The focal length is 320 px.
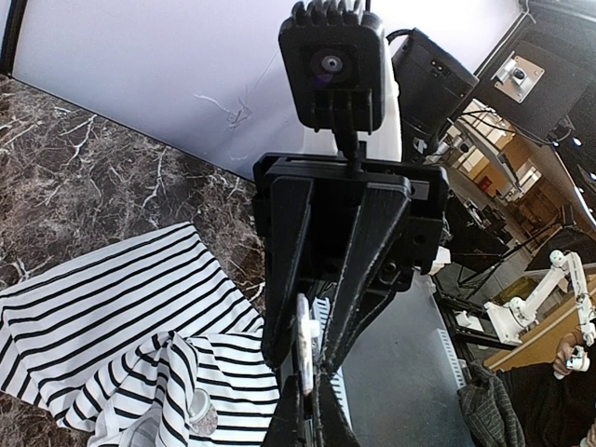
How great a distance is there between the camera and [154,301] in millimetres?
370

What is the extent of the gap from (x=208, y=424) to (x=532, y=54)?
0.94 metres

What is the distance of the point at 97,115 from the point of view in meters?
0.55

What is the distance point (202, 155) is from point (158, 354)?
0.55 meters

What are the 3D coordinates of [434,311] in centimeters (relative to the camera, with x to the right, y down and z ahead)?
(36.4, 23.0, 74.9)

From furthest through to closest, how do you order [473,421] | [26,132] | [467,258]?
[467,258]
[473,421]
[26,132]

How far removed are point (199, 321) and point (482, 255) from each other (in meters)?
3.67

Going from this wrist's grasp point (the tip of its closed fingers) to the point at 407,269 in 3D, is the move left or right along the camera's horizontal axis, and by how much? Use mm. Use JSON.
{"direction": "right", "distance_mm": 59}

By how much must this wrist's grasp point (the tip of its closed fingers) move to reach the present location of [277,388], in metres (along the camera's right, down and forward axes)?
(-0.022, 0.159, 0.279)

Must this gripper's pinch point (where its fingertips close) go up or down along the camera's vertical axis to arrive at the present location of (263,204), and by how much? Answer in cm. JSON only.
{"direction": "up", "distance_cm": 6.3}

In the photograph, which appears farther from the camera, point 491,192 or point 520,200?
point 491,192

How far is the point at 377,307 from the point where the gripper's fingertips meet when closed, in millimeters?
77

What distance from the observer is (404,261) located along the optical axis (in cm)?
16.5

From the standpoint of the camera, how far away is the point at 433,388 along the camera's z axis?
0.54 meters

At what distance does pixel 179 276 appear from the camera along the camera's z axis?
42.0 cm

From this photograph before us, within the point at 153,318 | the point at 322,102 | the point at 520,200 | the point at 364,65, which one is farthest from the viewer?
the point at 520,200

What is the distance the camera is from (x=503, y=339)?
2.618ft

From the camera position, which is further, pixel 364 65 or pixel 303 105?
pixel 303 105

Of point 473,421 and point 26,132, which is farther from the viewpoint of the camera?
point 473,421

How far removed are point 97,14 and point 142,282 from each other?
55.8cm

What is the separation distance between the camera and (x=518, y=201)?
4011 mm

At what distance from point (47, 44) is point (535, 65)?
1.12 m

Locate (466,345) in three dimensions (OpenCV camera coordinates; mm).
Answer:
(459, 326, 722)

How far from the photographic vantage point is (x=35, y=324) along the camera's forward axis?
0.25 meters

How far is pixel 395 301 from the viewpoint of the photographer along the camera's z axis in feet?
2.23

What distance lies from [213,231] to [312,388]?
46.6 centimetres

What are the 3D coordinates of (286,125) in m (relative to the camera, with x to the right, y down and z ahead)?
(-0.015, -0.211, 0.676)
